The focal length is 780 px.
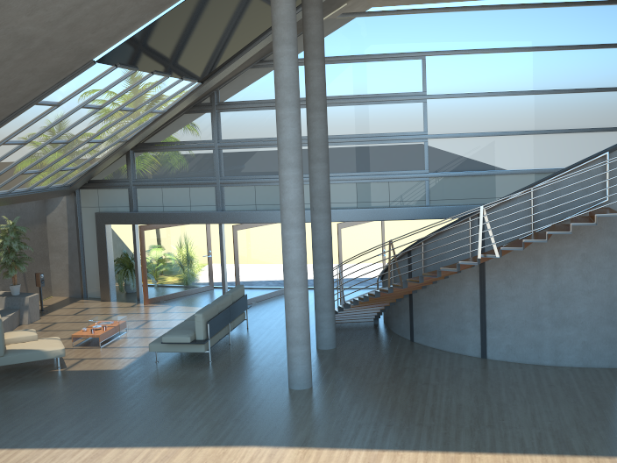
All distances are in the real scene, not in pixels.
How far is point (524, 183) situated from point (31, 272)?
1244 cm

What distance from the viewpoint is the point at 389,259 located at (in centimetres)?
1300

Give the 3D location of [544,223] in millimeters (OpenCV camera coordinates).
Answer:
(3850, -136, 12555)

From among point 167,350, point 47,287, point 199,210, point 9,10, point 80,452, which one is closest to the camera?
point 9,10

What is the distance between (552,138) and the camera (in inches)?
689

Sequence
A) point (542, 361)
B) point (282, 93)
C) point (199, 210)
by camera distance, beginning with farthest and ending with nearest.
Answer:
point (199, 210)
point (542, 361)
point (282, 93)

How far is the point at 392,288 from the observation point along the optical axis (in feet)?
43.2

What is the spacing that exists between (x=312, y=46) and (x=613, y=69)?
7653 millimetres

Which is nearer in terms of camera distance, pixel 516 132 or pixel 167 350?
pixel 167 350

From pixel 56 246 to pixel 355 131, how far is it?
8.71 meters

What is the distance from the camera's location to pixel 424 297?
14.3 meters

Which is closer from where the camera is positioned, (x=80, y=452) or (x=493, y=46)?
(x=80, y=452)

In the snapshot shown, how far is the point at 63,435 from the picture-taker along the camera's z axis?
10.8 meters

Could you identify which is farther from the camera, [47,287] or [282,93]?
[47,287]

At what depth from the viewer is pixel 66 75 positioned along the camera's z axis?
40.2ft

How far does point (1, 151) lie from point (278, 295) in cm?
803

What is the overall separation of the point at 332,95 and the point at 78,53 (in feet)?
24.3

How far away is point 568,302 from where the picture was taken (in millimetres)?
12566

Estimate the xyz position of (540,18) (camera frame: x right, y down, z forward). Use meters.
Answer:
(5.20, -4.77, 17.23)

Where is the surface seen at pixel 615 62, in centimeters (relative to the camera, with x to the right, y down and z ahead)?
(693, -381, 1728)

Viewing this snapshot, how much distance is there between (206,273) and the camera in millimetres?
20825

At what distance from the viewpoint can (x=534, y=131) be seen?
17438mm

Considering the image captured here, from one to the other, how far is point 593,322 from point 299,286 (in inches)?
190
